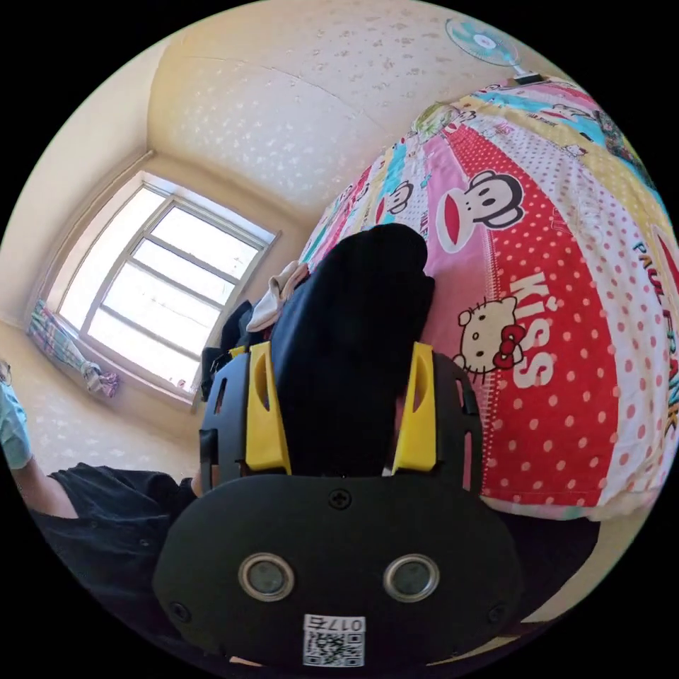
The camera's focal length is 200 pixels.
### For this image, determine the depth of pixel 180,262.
Roughly 157.6 cm from the viewpoint.

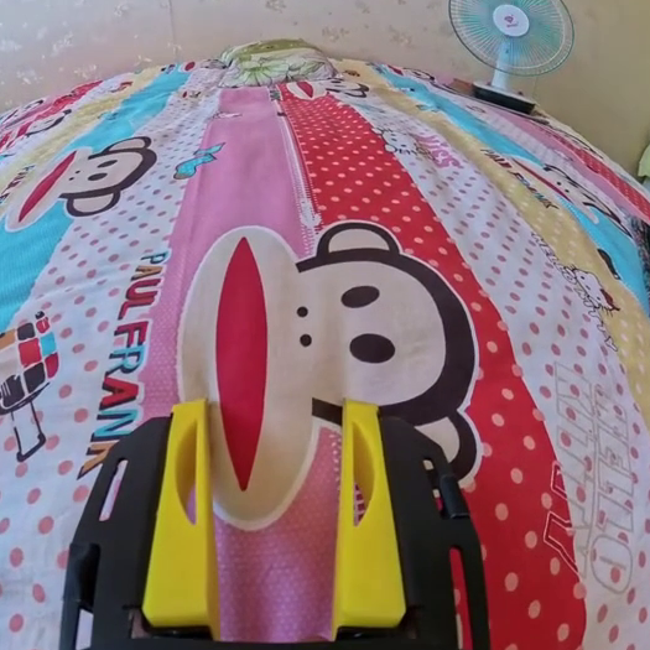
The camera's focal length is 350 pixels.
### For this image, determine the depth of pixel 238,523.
Roughly 12.4 cm from the viewpoint.

